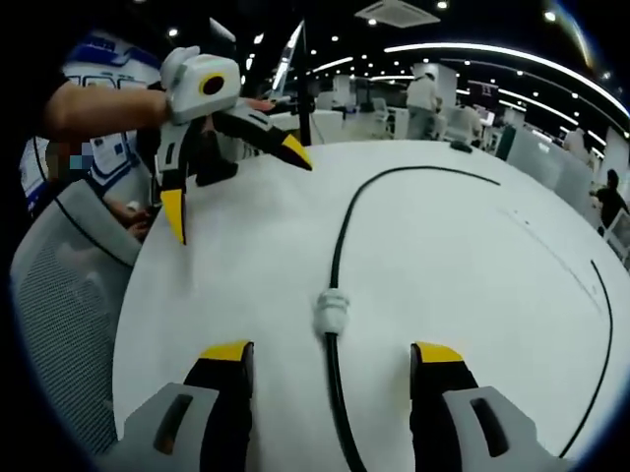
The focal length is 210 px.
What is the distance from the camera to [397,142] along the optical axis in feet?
2.06

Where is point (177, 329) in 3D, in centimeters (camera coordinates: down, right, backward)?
(7.4, -12.6, -13.7)

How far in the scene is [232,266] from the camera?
19.7 cm

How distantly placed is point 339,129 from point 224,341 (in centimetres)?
213.4

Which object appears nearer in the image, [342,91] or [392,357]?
[392,357]

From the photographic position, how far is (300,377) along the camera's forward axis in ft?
0.38

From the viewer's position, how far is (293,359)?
0.13 m

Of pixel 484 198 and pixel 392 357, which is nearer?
pixel 392 357

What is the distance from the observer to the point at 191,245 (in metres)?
0.23

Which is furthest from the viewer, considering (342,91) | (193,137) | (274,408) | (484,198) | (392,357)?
(342,91)

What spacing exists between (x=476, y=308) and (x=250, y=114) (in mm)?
312

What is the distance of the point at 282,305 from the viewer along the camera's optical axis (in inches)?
6.35

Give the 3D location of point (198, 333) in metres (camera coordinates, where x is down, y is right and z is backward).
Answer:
(0.073, -0.102, -0.136)

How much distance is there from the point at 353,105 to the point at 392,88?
127.4cm

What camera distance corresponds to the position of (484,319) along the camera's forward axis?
132 mm

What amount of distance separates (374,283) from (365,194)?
0.17 metres

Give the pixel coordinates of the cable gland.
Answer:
(332, 310)

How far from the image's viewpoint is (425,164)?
434mm
